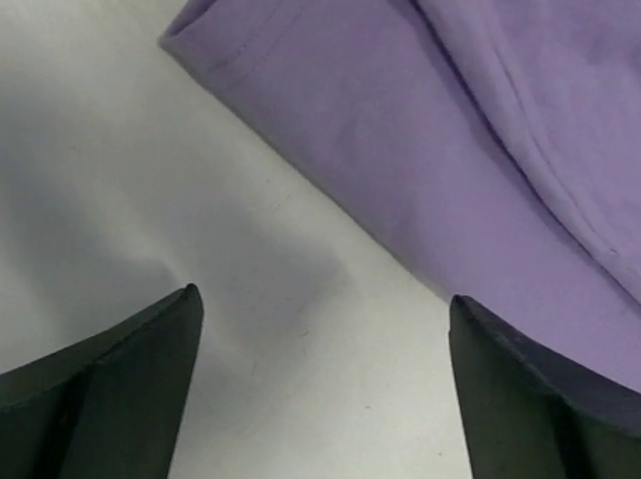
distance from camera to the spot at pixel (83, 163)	15 cm
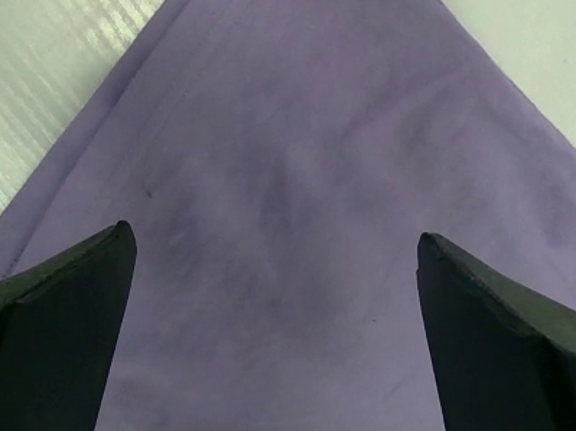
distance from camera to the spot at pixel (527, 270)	28 cm
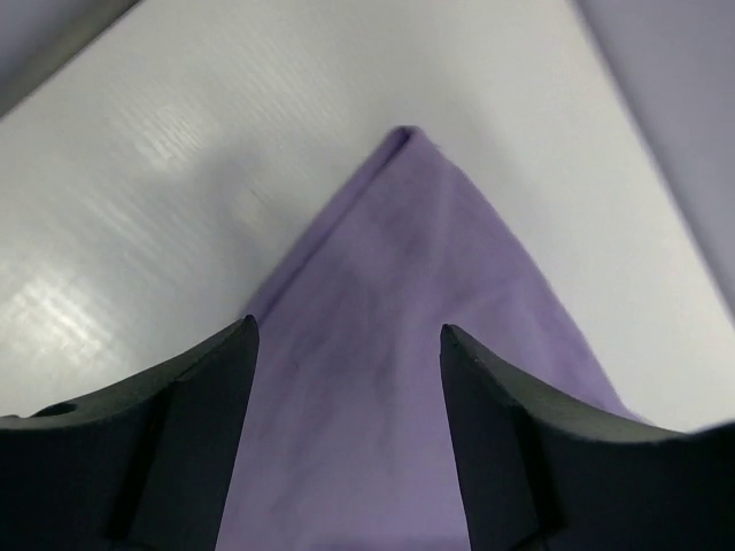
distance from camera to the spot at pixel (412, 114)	23 cm
